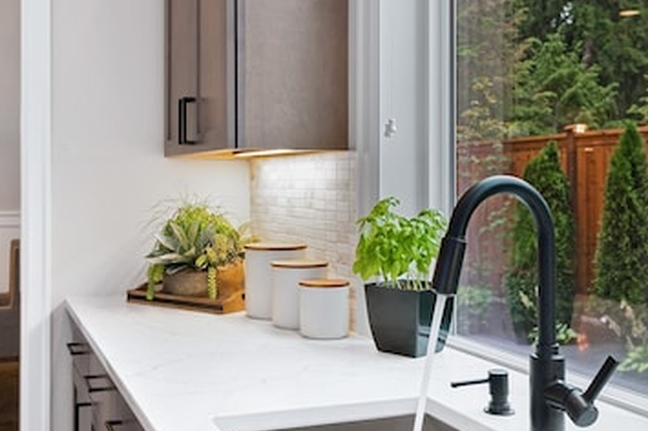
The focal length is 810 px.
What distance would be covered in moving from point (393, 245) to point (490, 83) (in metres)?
0.45

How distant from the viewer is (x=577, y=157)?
62.2 inches

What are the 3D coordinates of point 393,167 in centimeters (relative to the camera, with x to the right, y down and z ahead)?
(17, -12, 201)

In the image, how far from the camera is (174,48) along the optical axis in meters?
2.41

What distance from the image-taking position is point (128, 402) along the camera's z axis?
4.55ft

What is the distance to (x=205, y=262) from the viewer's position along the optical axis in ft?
7.53

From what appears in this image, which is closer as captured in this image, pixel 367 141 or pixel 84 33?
pixel 367 141

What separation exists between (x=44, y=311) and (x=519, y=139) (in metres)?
1.46

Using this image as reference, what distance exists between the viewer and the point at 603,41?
152cm

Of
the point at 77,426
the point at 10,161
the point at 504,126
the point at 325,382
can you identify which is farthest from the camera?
the point at 10,161

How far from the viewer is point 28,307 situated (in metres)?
2.36

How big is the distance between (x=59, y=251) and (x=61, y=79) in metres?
0.52

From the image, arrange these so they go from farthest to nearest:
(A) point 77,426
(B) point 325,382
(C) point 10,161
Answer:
(C) point 10,161, (A) point 77,426, (B) point 325,382

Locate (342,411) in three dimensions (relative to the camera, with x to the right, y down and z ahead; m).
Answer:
(0.03, 0.32, 1.35)

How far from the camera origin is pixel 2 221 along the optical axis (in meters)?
5.38

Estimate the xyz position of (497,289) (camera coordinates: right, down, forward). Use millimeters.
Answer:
(378, 161, 1835)

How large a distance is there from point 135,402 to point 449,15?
4.01ft

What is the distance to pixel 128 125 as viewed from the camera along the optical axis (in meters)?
2.49

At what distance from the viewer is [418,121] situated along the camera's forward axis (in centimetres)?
205

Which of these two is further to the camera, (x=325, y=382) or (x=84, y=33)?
(x=84, y=33)

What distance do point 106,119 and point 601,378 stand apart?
1.76m

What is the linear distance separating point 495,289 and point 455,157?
0.34m

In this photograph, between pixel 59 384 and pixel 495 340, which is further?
pixel 59 384
